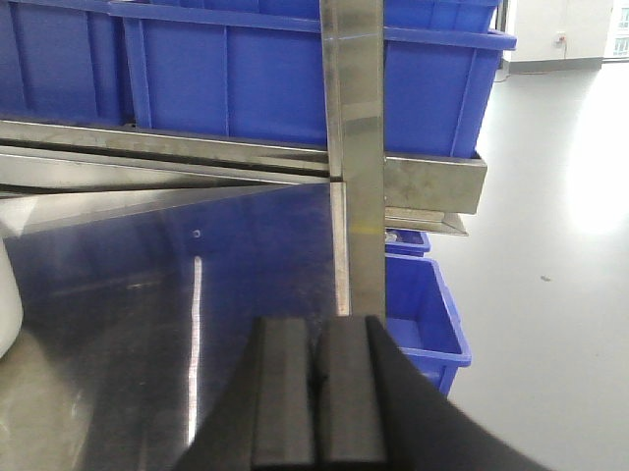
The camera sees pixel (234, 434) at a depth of 8 centimeters.
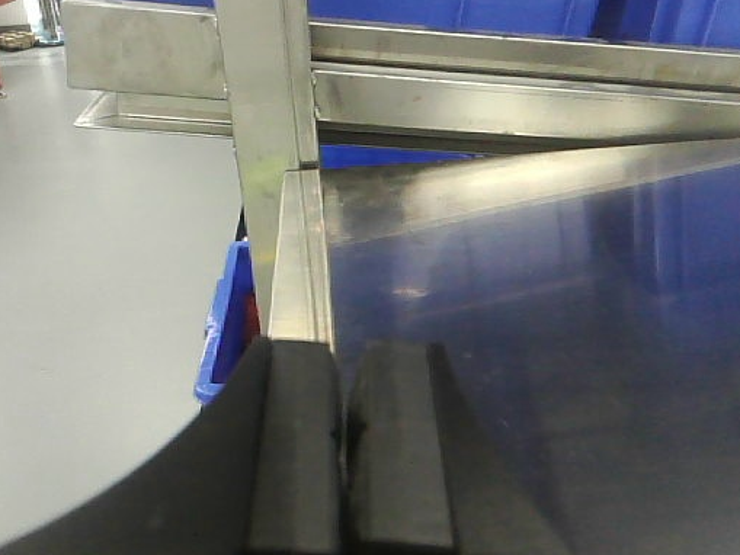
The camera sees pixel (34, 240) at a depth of 210 centimeters.
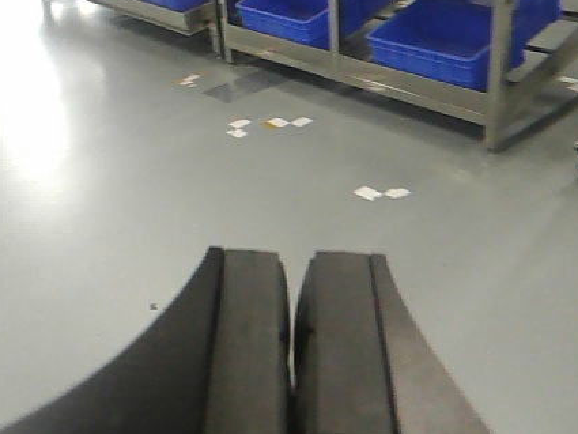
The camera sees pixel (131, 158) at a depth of 211 centimeters.
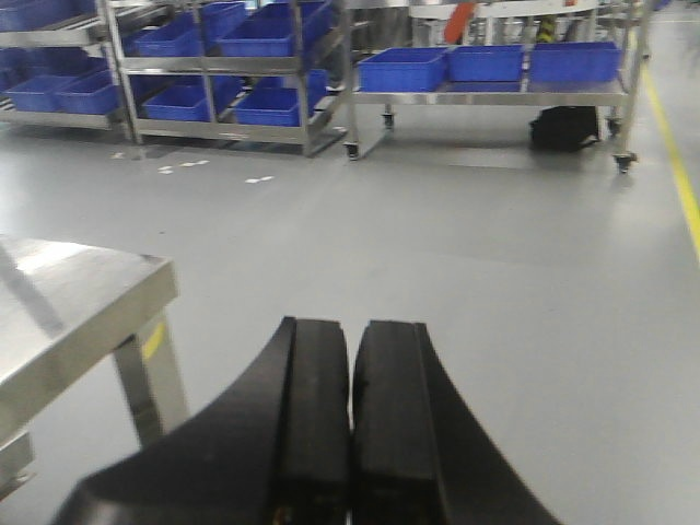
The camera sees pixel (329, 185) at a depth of 276 centimeters.
